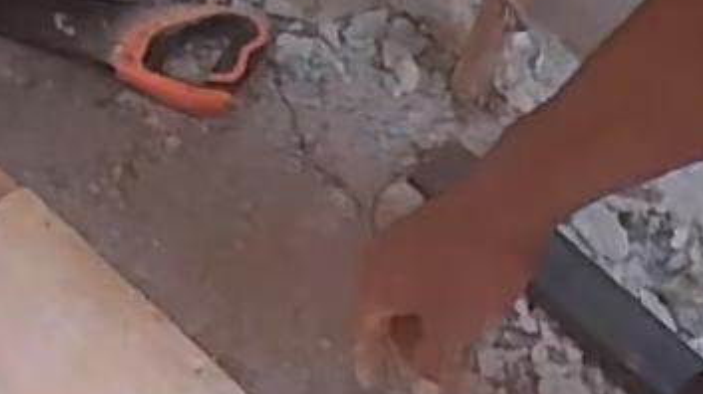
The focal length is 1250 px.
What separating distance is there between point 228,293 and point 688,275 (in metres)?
0.451

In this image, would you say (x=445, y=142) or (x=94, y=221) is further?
(x=445, y=142)

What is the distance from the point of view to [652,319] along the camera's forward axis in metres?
1.178

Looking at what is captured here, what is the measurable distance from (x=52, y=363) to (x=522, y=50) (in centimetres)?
57.2

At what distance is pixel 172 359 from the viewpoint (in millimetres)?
1043

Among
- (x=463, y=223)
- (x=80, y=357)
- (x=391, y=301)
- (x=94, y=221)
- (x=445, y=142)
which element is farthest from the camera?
(x=445, y=142)

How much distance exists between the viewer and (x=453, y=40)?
1.334 m

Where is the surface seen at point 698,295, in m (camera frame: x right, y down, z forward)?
(0.336, 0.096, 1.237)

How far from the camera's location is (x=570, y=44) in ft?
3.998

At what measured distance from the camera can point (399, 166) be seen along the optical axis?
1.233 metres

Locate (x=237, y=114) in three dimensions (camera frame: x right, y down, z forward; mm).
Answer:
(-110, -80, 1214)

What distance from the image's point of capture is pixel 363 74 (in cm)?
130.3

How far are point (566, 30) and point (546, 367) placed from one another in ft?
1.042

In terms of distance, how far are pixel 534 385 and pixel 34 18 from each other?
587 mm

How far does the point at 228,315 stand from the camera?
3.734 ft

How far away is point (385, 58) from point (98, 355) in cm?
47.2

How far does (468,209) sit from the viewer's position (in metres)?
0.531

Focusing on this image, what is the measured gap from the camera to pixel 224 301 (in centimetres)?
114.5

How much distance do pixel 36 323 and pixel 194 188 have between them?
226 millimetres

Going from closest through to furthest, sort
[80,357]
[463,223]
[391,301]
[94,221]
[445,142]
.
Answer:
[463,223] < [391,301] < [80,357] < [94,221] < [445,142]

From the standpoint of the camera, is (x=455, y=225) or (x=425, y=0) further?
(x=425, y=0)

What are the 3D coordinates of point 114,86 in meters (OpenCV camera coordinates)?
(-0.226, -0.106, 1.187)

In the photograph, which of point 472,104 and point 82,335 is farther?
point 472,104
